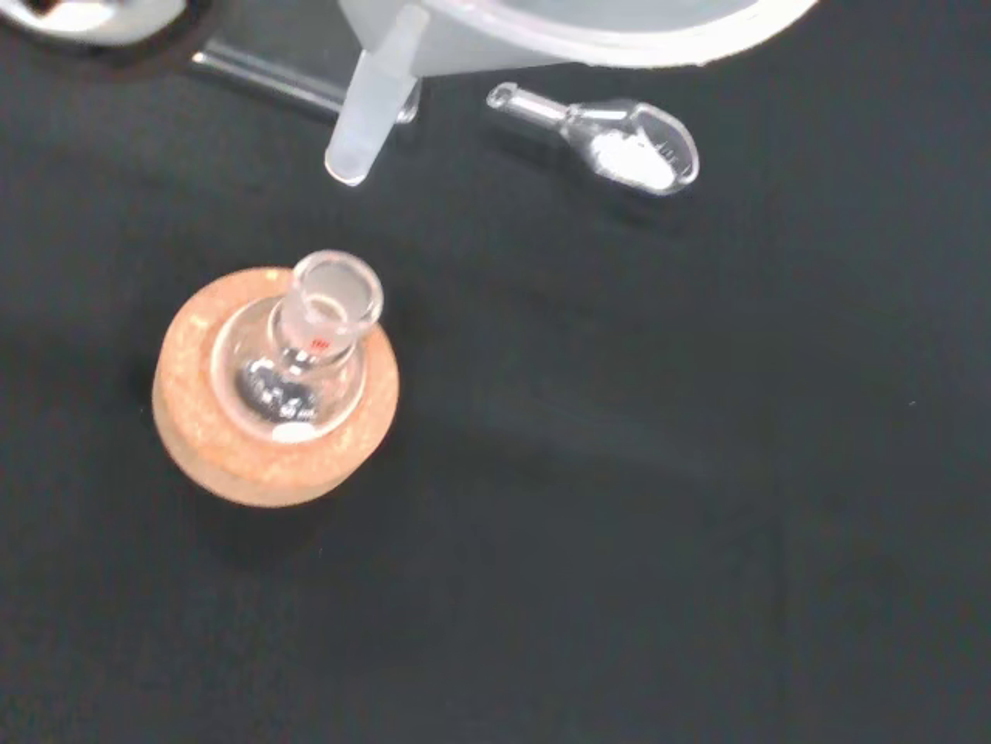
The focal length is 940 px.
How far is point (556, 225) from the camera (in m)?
0.424
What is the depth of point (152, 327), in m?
0.332
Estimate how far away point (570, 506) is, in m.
0.377
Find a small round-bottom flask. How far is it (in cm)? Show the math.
Pixel: (287, 360)
Edges: (265, 299), (352, 410)
Apparent span = sqrt((352 - 265)**2 + (410 - 299)**2) = 141 px
True span ~ 4.6 cm
Distance from the camera = focal length * true span / apparent span = 940 * 4.6 / 141 = 30.7 cm
